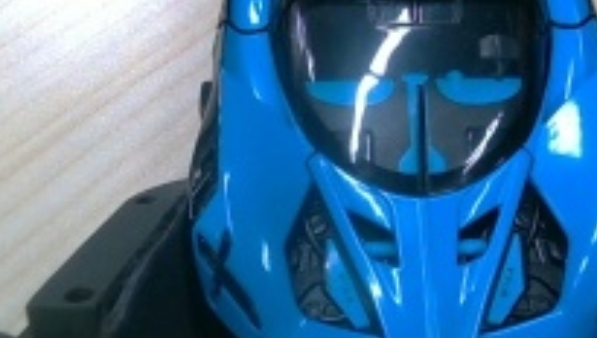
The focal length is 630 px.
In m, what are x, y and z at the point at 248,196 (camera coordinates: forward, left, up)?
(0.080, 0.006, -0.004)

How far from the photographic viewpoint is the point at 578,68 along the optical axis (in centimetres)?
8.5

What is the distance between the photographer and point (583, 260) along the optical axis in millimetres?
74

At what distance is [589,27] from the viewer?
8.9 centimetres

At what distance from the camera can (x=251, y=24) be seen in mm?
92

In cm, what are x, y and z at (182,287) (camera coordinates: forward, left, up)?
(8.2, 1.5, -1.5)

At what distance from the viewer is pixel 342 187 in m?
0.080

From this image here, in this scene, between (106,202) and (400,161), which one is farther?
(106,202)

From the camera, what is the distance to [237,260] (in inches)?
3.06

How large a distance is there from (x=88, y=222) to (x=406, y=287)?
66 mm

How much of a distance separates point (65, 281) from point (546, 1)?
7.5 centimetres

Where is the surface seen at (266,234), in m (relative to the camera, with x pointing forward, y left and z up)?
(0.078, 0.004, -0.008)

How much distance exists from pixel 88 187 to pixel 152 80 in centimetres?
2.6

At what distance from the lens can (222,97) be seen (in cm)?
8.7

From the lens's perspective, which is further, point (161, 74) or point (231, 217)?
point (161, 74)

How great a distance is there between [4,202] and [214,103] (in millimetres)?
55

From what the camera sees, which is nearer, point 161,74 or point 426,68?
point 426,68

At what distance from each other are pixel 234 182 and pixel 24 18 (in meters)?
0.089

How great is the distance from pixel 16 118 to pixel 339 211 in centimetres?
8.1

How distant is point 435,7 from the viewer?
0.282 feet

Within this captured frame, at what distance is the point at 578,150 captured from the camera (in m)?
0.079
